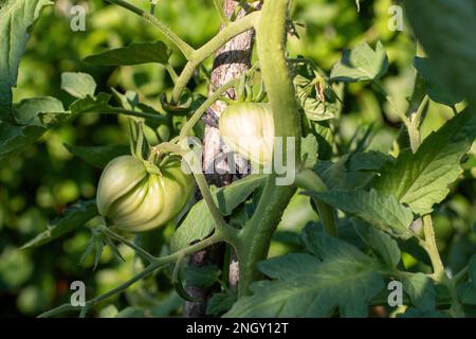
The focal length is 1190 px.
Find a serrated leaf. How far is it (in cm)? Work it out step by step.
Pixel: (314, 283)
Edge pixels: (225, 315), (373, 270)
Span in the image = sqrt((373 - 225)^2 + (315 - 270)^2) = 155 px
Real span: about 9.1 cm
Distance from the camera = focal length * real span / span in the image = 1190 * 9.1 / 155 = 69.9 cm
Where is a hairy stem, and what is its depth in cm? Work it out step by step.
Pixel: (212, 50)
Edge pixels: (172, 93), (258, 12)
Span in the image = sqrt((258 - 172)^2 + (93 - 12)^2) = 118 px
Real span: about 8.0 cm
Distance from the camera = focal length * real span / span in the image = 1190 * 8.0 / 118 = 80.7 cm
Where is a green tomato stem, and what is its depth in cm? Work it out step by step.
Pixel: (140, 275)
Edge pixels: (38, 316), (222, 235)
Span in the image = sqrt((222 - 38)^2 + (316 - 235)^2) = 201 px
Real span: about 13.3 cm
Distance from the camera = focal length * real span / span in the image = 1190 * 13.3 / 201 = 78.7 cm
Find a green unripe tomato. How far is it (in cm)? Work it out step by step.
Pixel: (142, 193)
Edge pixels: (96, 197), (193, 190)
Span in the image = sqrt((193 - 96)^2 + (197 - 190)^2) = 97 px
Real span: about 6.6 cm
Distance from the camera = focal length * real span / span in the image = 1190 * 6.6 / 97 = 81.0 cm
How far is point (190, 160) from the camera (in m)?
0.786
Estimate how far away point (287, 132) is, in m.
0.731
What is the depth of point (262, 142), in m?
0.777
